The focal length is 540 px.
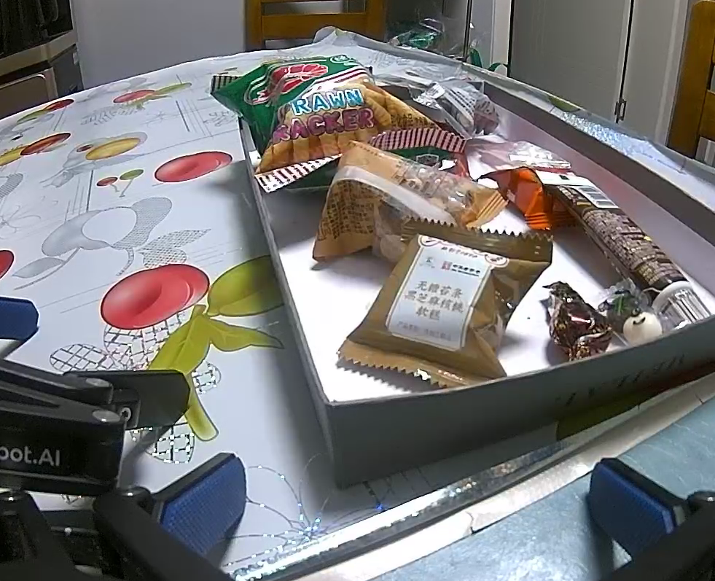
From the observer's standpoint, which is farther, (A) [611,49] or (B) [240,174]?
(A) [611,49]

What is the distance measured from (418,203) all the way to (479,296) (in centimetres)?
6.3

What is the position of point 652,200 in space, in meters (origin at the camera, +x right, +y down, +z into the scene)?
(0.151, -0.049, 0.248)

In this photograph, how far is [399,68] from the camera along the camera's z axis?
0.58 meters

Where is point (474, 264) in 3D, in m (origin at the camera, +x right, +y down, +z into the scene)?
(0.040, -0.009, 0.182)

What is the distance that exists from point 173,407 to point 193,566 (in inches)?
4.18

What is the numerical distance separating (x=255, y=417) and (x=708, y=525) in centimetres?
14.6

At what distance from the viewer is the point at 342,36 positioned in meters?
0.76

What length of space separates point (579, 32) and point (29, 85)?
2.40 meters

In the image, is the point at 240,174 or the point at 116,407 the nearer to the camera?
the point at 116,407

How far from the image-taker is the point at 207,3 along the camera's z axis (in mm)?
1364

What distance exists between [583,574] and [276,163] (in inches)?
8.40

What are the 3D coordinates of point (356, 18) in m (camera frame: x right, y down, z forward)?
(-0.016, -0.725, 1.317)

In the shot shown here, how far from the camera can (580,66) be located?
94.89 inches

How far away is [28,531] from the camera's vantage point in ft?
0.22

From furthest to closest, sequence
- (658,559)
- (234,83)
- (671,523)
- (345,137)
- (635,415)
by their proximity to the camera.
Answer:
(234,83), (345,137), (635,415), (671,523), (658,559)

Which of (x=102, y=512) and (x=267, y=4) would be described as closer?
(x=102, y=512)

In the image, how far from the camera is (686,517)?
8.3 centimetres

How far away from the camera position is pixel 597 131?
13.96 inches

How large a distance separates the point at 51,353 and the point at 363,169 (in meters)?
0.16

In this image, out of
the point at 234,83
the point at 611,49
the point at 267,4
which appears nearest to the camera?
the point at 234,83

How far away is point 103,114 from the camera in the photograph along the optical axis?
1.877ft

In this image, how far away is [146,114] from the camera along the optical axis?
1.751 ft
